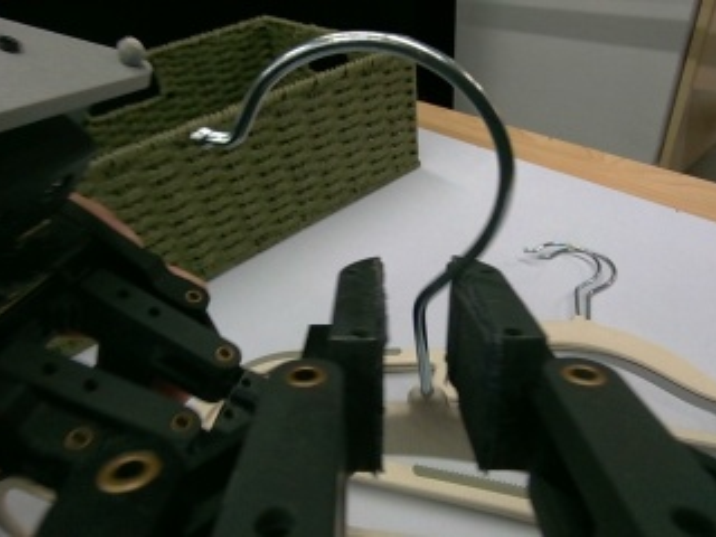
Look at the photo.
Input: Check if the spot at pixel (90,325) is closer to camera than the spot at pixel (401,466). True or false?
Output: True
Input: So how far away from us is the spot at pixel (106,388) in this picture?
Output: About 12.4 centimeters
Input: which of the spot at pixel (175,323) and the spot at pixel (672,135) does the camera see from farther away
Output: The spot at pixel (672,135)
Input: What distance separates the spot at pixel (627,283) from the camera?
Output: About 31.9 centimeters
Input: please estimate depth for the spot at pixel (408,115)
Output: About 44.7 centimeters
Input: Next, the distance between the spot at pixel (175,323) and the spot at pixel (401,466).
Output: About 14.2 centimeters
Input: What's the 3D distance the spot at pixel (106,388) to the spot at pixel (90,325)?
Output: About 3.3 centimeters
